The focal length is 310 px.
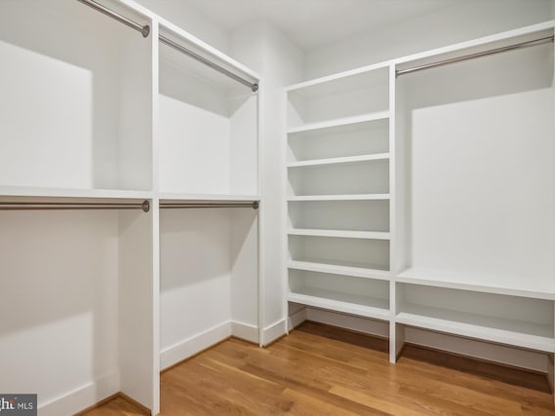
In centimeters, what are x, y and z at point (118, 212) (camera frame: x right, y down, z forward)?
(-92, 3, 182)

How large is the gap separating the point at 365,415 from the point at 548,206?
5.63ft

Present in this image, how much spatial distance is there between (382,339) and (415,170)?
139 cm

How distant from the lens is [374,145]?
2580 mm

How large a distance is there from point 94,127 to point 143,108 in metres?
0.32

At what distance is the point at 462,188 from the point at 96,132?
7.88 ft

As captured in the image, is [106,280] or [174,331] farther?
[174,331]

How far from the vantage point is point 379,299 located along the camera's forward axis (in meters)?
2.55

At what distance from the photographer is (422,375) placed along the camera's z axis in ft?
6.44

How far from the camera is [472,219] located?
2.20 meters

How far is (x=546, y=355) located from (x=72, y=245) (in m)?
2.90

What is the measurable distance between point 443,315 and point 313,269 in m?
0.96

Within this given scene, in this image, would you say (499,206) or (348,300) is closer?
(499,206)

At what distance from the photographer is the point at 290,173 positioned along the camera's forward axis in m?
2.71

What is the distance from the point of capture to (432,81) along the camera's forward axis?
7.64 ft

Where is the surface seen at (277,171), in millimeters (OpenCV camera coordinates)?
(2, -301, 2598)

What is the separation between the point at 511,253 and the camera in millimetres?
2067

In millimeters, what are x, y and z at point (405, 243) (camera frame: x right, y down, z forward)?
(978, 268, 2373)

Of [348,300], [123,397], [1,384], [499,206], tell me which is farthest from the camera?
[348,300]

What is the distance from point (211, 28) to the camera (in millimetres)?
2459

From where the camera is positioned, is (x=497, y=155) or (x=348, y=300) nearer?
(x=497, y=155)

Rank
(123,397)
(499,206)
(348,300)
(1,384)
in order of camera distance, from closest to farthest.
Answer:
(1,384)
(123,397)
(499,206)
(348,300)

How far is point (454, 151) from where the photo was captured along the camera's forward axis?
7.41 ft
